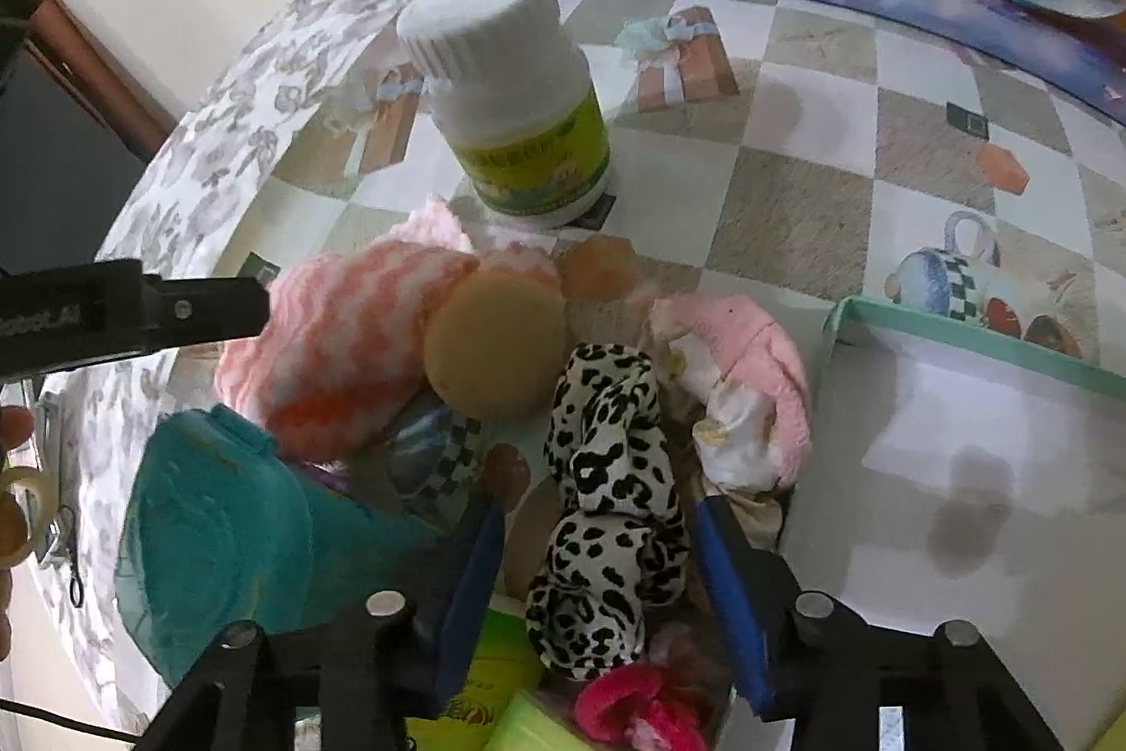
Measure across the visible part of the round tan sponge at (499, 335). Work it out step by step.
True span ≈ 5.2 cm
Edge pixels: (461, 416), (529, 273)
Apparent span = √((529 - 461)² + (416 - 273)²) = 158 px
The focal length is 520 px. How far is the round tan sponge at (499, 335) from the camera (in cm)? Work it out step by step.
Distance from the camera = focal length × true span / apparent span = 520 × 5.2 / 158 = 17.1 cm
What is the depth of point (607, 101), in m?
0.230
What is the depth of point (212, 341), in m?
0.117
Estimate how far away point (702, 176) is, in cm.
20.3
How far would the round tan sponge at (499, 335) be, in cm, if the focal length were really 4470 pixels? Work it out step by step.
Distance from the camera = focal length × true span / apparent span = 4470 × 5.2 / 158 = 147.1 cm
